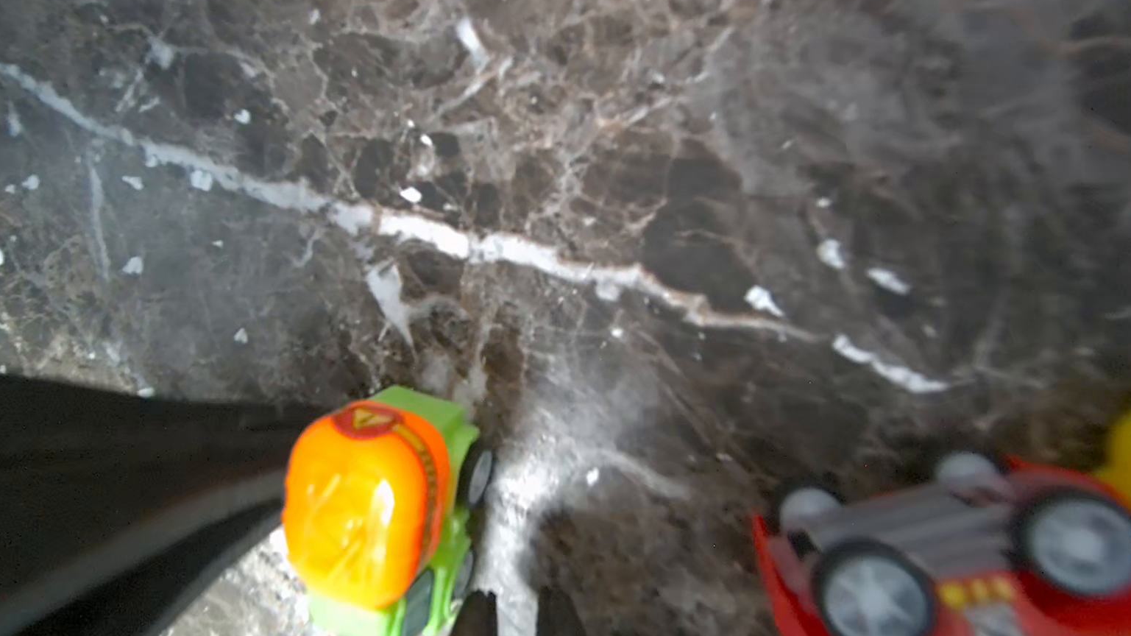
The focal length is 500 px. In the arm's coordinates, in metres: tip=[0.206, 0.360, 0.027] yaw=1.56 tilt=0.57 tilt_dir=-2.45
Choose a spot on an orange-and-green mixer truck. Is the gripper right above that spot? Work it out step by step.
Orange-and-green mixer truck: at (368, 521)
Where the gripper would land: (511, 608)
Error right in the picture ≈ -0.015 m
Error up in the picture ≈ 0.022 m
Picture right, in the arm's axes = (cos(yaw), sin(yaw)) = (cos(1.56), sin(1.56)) = (0.011, 1.000)
Picture up, in the arm's axes = (-sin(yaw), cos(yaw)) = (-1.000, 0.011)
Move = error right × picture right + error up × picture up = -0.015 × (0.011, 1.000) + 0.022 × (-1.000, 0.011) = (-0.022, -0.015) m
Target = tip + move = (0.206, 0.360) + (-0.022, -0.015) = (0.184, 0.345) m
Length of the move = √((-0.022)² + (-0.015)²) = 0.027 m
Lined up (within 0.02 m)? 0.027 ≥ 0.02, so no
